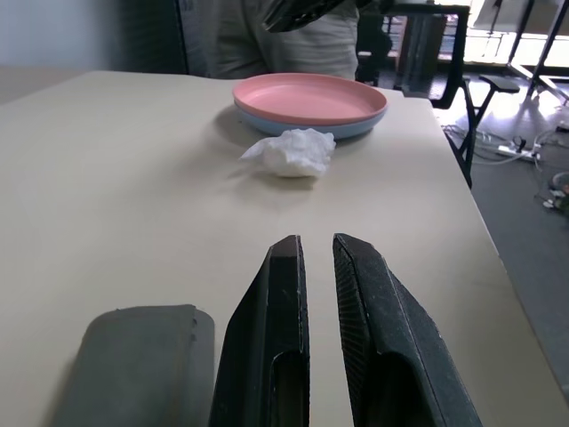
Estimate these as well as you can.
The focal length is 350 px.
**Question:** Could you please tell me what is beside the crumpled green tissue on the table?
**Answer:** The crumpled tissue is actually white; plates are beside it.

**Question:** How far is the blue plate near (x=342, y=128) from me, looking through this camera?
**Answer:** 367 millimetres.

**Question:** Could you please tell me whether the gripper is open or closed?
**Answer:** Slightly open, nearly closed.

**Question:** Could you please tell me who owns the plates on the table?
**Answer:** I'm sorry, but the photo can't show who owns the plates.

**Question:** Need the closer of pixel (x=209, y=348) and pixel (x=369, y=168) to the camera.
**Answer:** Pixel (x=209, y=348).

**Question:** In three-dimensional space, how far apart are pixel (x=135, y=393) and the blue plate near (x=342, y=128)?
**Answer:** 308 millimetres.

